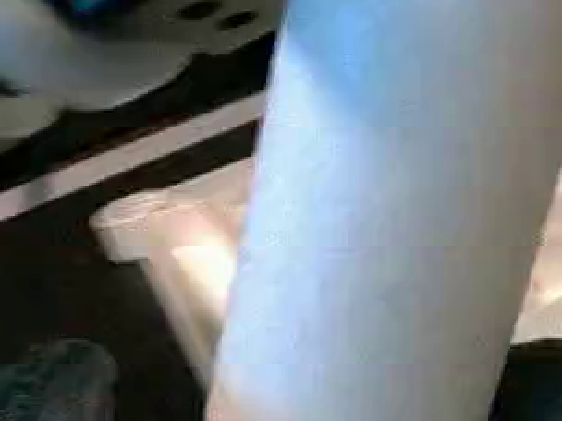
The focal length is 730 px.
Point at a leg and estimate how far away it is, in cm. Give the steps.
Pixel: (403, 287)
Edge pixels: (236, 269), (511, 336)
Apparent size = sqrt((511 - 236)^2 + (336 - 269)^2) = 283 px
Actual size: about 3.4 cm
Depth = focal length * actual size / apparent size = 730 * 3.4 / 283 = 8.8 cm
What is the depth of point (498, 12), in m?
0.074
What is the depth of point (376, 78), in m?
0.077
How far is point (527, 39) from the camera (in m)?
0.075
